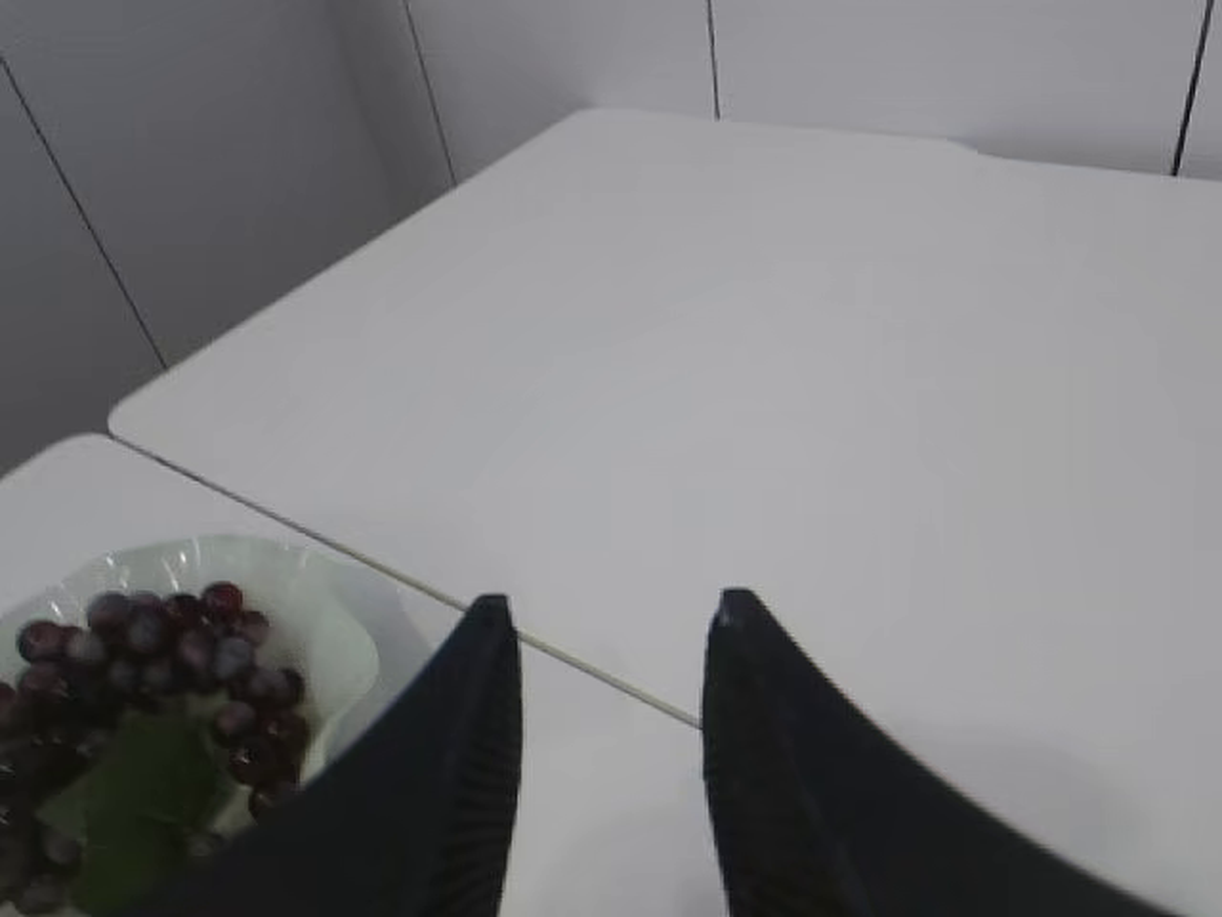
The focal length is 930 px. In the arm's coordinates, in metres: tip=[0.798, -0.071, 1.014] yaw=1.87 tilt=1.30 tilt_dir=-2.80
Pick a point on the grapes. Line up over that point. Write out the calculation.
Grapes: at (134, 660)
Where the gripper would land: below the image
Offset right in the image ≈ -0.239 m
Offset up in the image ≈ 0.185 m
Image right, in the arm's axes = (cos(yaw), sin(yaw)) = (cos(1.87), sin(1.87)) = (-0.295, 0.956)
Image up, in the arm's axes = (-sin(yaw), cos(yaw)) = (-0.956, -0.295)
Move = offset right · image right + offset up · image up = -0.239 · (-0.295, 0.956) + 0.185 · (-0.956, -0.295) = (-0.106, -0.283) m
Target = tip + move = (0.798, -0.071) + (-0.106, -0.283) = (0.692, -0.354) m
Distance to move = √((-0.106)² + (-0.283)²) = 0.302 m
Lined up to begin with (within 0.02 m)? 0.302 ≥ 0.02, so no
